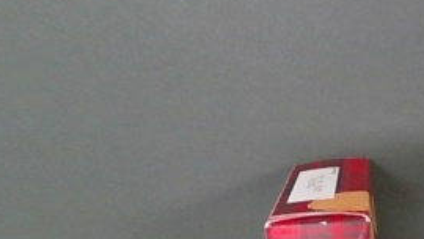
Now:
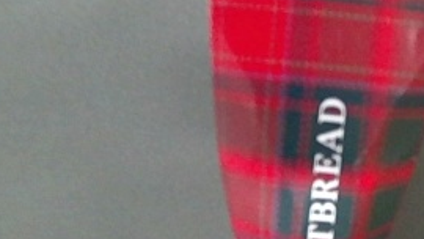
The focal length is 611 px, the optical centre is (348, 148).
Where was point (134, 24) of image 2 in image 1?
[224, 207]
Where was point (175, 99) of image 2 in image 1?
out of view
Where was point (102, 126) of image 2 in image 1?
out of view
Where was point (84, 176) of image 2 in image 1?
out of view
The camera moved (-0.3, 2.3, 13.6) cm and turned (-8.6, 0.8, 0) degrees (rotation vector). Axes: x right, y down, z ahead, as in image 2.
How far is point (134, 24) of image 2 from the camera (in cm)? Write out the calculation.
In image 1: (224, 207)
Lens distortion: small
With the camera's turn undone = (224, 207) rotated by (8.6, -0.8, 0) degrees = (215, 115)
Parallax in y = 115 - 24 = 91 px
Pixels from centre = 115 - 148 = -33 px
Depth = (focal length × move down - pixels from centre × move ahead) / parallax = (611 × 2.3 - (-33) × 13.6) / 91 = (1405.3 - (-448.8)) / 91 = 1854.1 / 91 = 20.4 cm
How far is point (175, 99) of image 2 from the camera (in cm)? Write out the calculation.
In image 1: out of view, so can't triangulate
Depth by eye ≈ 20.7 cm
